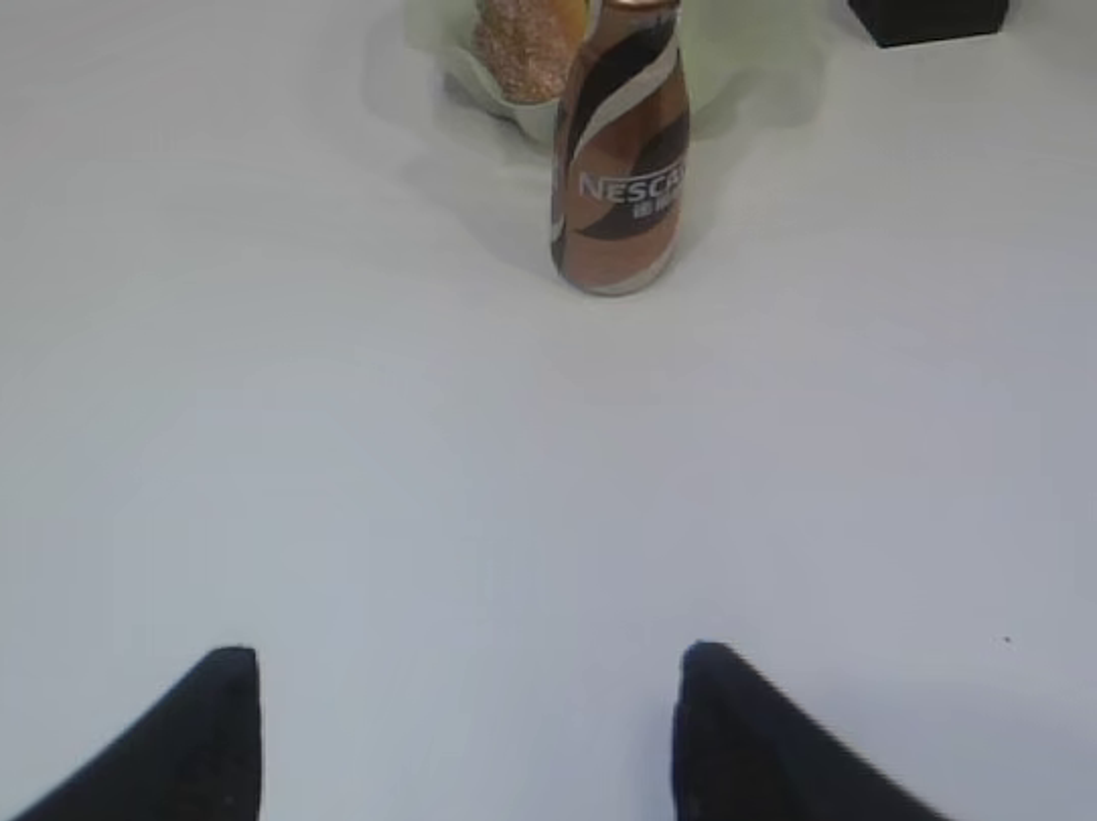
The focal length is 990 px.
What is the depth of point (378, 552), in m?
0.383
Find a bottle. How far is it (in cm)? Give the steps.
Pixel: (625, 112)
Endpoints: (556, 145), (686, 149)
Apparent span = √((686 - 556)² + (149 - 145)²) = 130 px
True span ≈ 5.3 cm
Distance = focal length · true span / apparent span = 990 · 5.3 / 130 = 40.4 cm
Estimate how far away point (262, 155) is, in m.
0.538
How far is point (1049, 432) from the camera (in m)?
0.402
